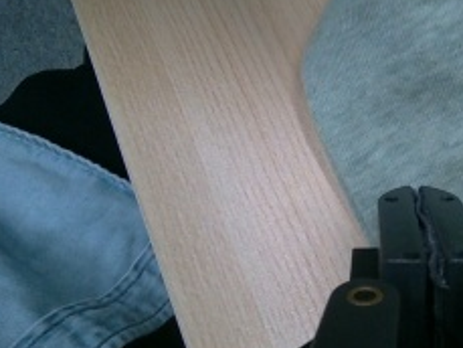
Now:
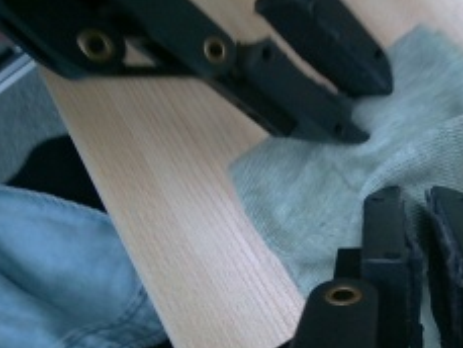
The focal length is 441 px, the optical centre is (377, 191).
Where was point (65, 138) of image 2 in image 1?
[67, 71]
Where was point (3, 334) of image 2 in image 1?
out of view
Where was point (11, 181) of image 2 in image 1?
out of view
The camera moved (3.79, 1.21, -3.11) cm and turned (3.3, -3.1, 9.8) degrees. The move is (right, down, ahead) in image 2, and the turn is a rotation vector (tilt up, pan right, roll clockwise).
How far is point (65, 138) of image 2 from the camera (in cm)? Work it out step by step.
Same point in image 1: (67, 71)
Lens distortion: small
Without the rotation = (67, 71) rotated by (-3.3, 3.1, -9.8) degrees = (91, 151)
Shift in x = 91 - 65 = 26 px
Pixels from centre = 91 - 377 = -286 px
Depth = (focal length · move right - pixels from centre · move ahead) / shift = (441 · 3.79 - (-286) · (-3.11)) / 26 = (1671.39 - 889.46) / 26 = 781.93 / 26 = 30.1 cm
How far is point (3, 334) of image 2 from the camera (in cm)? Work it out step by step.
Same point in image 1: out of view, so can't triangulate
Depth by eye ≈ 20.7 cm
